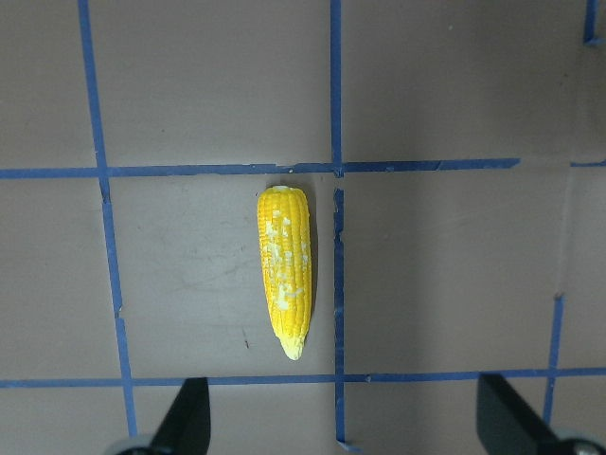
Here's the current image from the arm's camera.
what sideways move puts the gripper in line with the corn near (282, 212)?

Left: 1.3 in.

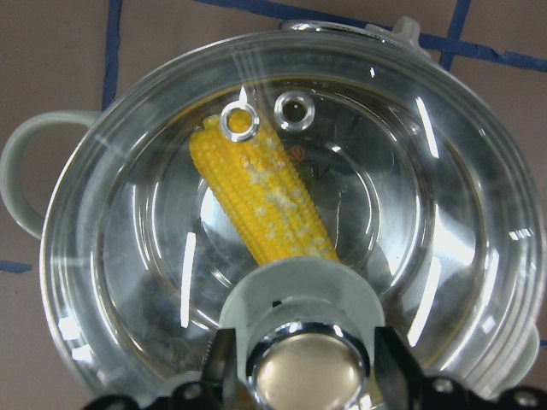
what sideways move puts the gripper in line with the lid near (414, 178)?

Right: 3.1 in.

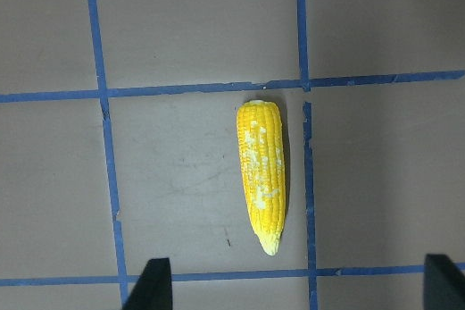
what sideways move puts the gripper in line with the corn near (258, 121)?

Left: 0.7 in.

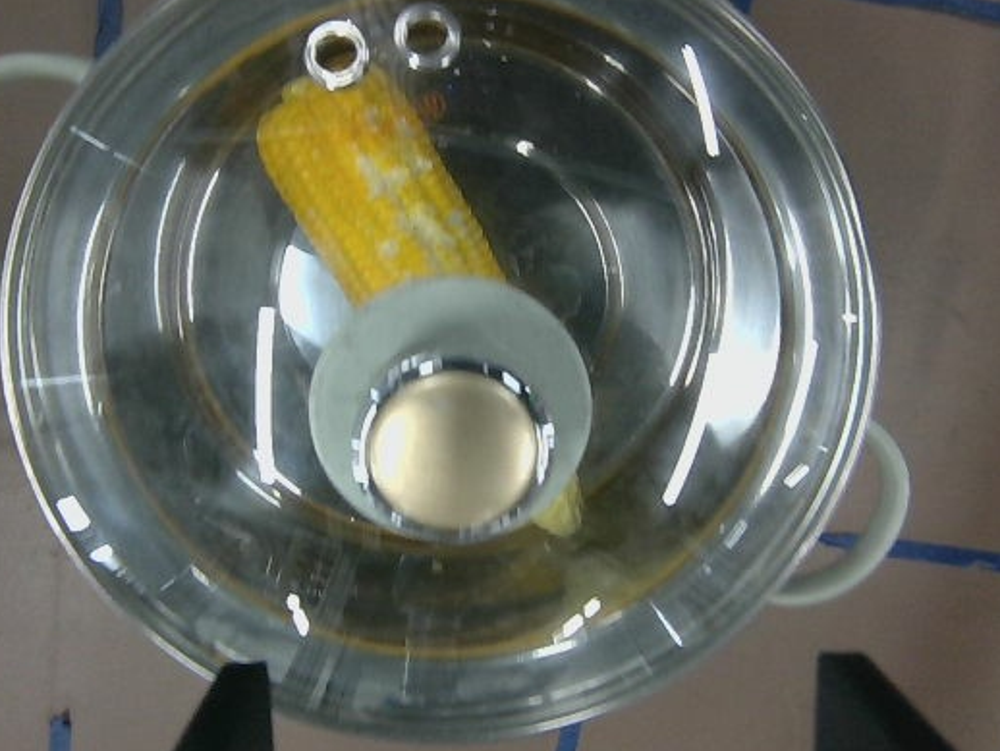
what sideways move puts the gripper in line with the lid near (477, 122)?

Left: 0.4 in.

